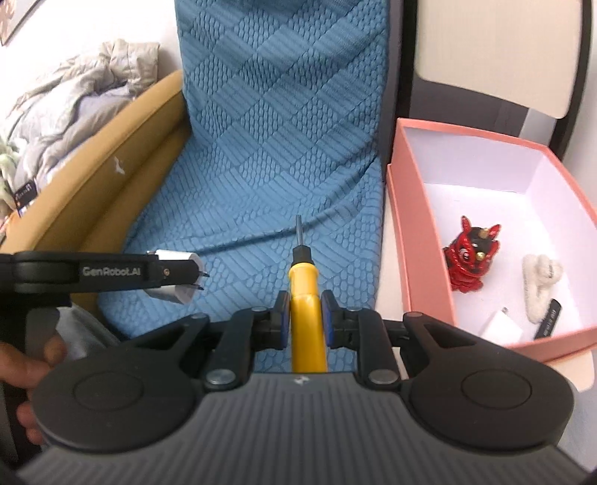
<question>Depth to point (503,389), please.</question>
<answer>4.2 centimeters</answer>
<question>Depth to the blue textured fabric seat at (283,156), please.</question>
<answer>45.0 centimeters</answer>
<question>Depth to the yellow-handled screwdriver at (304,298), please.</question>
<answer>13.2 centimeters</answer>
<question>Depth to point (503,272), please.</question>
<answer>31.0 centimeters</answer>
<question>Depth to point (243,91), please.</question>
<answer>40.6 centimeters</answer>
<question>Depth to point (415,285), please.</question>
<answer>26.2 centimeters</answer>
